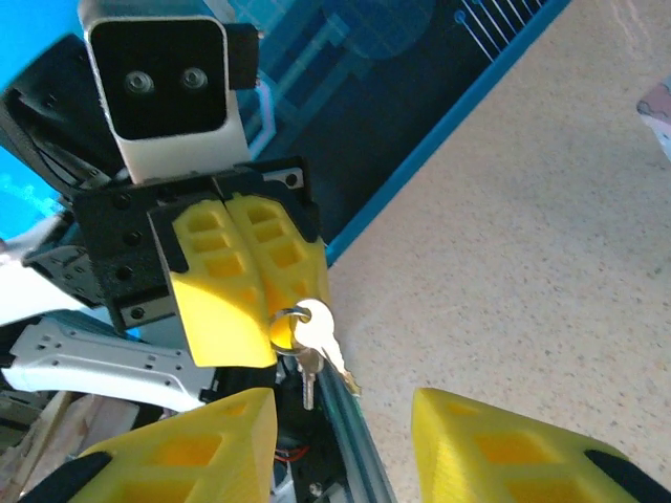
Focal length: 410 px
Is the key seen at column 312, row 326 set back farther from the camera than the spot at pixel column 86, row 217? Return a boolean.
False
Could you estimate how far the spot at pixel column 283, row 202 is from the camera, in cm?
15.8 cm
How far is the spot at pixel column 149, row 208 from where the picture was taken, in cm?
16.4 cm
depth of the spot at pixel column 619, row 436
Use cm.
27.5 cm
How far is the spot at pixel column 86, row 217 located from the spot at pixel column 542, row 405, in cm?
33.6 cm
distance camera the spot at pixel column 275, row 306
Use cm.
12.6 cm
